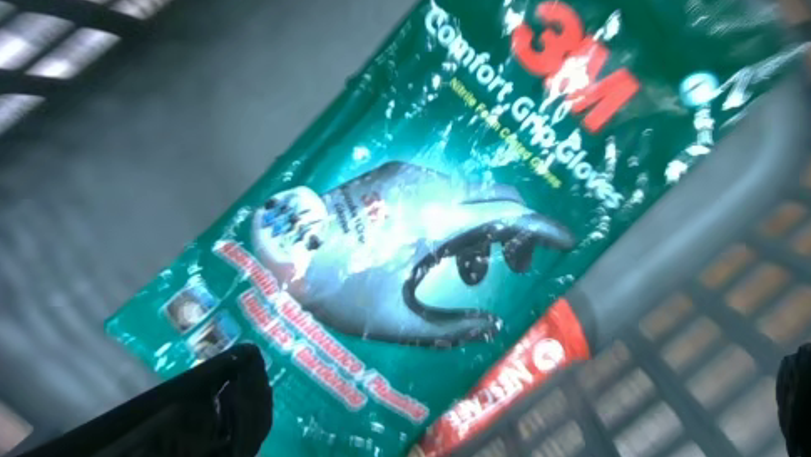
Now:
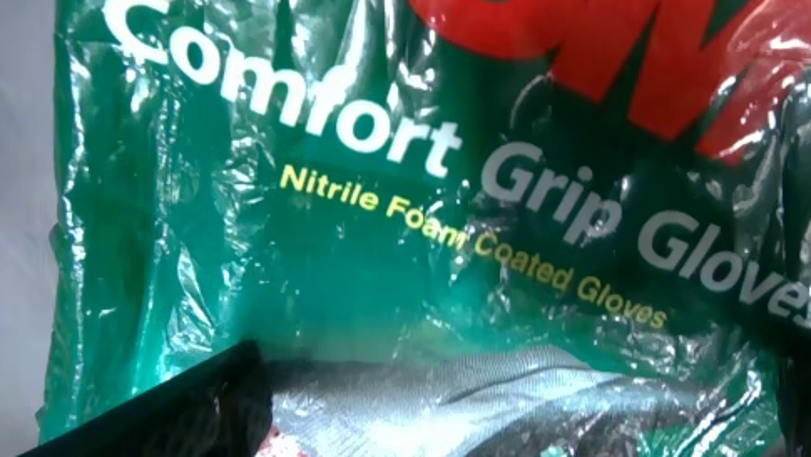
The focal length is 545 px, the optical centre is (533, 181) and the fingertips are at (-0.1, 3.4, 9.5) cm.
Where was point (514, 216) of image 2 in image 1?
[518, 125]
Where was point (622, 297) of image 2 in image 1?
[546, 169]
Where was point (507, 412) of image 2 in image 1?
[484, 217]
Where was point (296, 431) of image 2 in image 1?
[390, 199]
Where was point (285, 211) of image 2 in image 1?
[443, 94]
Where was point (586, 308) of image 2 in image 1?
[525, 170]
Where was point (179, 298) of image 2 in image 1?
[381, 118]
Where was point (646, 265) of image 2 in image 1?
[556, 158]
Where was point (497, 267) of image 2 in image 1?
[505, 144]
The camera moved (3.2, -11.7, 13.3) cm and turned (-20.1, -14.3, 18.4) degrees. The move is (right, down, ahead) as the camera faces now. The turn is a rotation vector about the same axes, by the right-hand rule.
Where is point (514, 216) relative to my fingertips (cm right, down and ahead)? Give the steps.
Same point in image 1: (518, 125)
Lens distortion: small
Without the rotation = (518, 125) rotated by (20.1, 14.3, -18.4) degrees = (608, -100)
Disparity in y = -100 - 216 = -316 px
Pixels from centre = -100 - 181 = -281 px
Depth = (focal length * move down - pixels from centre * move ahead) / disparity = (545 * (-11.7) - (-281) * 13.3) / (-316) = (-6376.5 - (-3737.3)) / (-316) = -2639.2 / (-316) = 8.4 cm
Right of the camera = (x - centre x) * depth / focal length = (514 - 533) * 8.4 / 545 = -0.3 cm
Down from the camera = (y - centre y) * depth / focal length = (216 - 181) * 8.4 / 545 = 0.5 cm
From the fingertips = (right, down, depth) - fingertips = (-0.3, 0.5, 8.4) - (-0.1, 3.4, 9.5) = (-0.2, -2.9, -1.1) cm
Would closing now pinch that exact spot? no
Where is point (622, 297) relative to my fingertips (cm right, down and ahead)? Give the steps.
Same point in image 1: (546, 169)
Lens distortion: small
Without the rotation = (546, 169) rotated by (20.1, 14.3, -18.4) degrees = (653, -62)
Disparity in y = -62 - 297 = -359 px
Pixels from centre = -62 - 181 = -243 px
Depth = (focal length * move down - pixels from centre * move ahead) / disparity = (545 * (-11.7) - (-243) * 13.3) / (-359) = (-6376.5 - (-3231.9)) / (-359) = -3144.6 / (-359) = 8.8 cm
Right of the camera = (x - centre x) * depth / focal length = (622 - 533) * 8.8 / 545 = 1.4 cm
Down from the camera = (y - centre y) * depth / focal length = (297 - 181) * 8.8 / 545 = 1.9 cm
From the fingertips = (right, down, depth) - fingertips = (1.4, 1.9, 8.8) - (-0.1, 3.4, 9.5) = (1.5, -1.5, -0.7) cm
Would closing now pinch that exact spot? maybe
